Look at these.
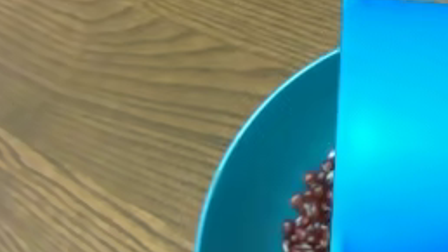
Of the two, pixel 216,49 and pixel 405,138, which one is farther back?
pixel 216,49
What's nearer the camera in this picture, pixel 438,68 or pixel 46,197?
pixel 438,68
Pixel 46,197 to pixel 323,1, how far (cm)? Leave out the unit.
22.2
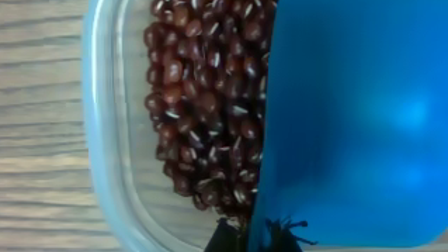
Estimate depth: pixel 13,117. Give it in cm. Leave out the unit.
20.5
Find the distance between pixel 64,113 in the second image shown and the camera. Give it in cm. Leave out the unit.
20.3
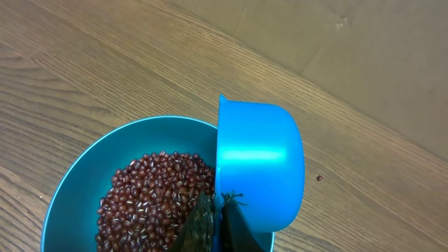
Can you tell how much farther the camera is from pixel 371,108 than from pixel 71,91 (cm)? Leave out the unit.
10.9
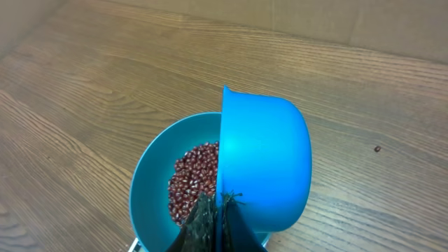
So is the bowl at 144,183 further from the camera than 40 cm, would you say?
no
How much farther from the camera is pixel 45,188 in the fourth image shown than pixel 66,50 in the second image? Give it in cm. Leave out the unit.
21.0
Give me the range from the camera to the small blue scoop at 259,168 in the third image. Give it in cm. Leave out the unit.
10.0
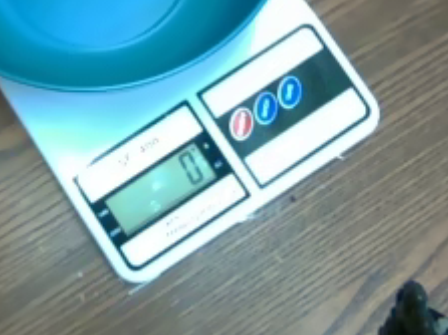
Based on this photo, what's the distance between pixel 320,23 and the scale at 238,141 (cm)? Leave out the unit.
7.4
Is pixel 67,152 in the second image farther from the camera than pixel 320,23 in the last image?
no
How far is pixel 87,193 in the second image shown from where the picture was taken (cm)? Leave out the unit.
21.3
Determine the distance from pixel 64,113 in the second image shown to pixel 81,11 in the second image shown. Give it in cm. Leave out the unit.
4.4
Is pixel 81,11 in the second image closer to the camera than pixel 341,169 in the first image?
no
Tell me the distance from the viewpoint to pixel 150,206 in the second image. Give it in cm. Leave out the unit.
21.0
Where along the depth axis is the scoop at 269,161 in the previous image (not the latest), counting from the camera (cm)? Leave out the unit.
9.9
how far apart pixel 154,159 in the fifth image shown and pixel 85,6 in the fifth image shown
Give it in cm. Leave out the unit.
8.2
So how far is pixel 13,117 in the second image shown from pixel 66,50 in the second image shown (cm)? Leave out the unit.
3.8
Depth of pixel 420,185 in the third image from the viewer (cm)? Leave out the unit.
37.7
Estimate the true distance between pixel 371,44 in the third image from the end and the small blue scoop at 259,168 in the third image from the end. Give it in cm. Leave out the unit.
34.3
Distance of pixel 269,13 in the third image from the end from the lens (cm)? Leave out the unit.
37.2
